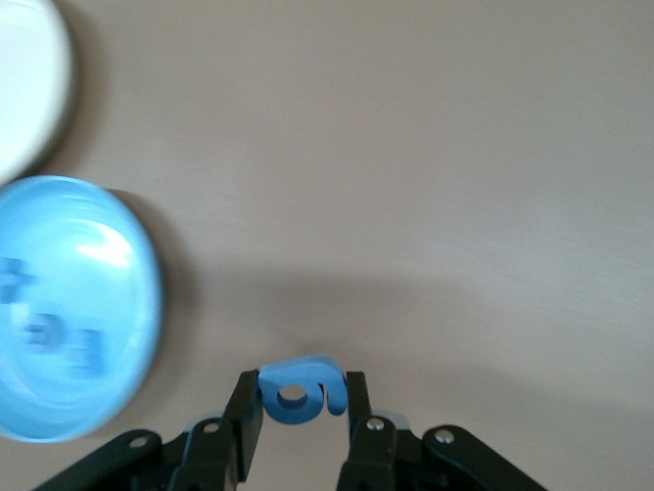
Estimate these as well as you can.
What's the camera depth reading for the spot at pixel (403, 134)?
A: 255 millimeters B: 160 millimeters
A
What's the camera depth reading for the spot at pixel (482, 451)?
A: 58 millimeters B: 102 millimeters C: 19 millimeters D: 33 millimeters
B
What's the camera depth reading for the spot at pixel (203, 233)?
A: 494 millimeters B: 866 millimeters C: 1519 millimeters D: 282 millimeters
D
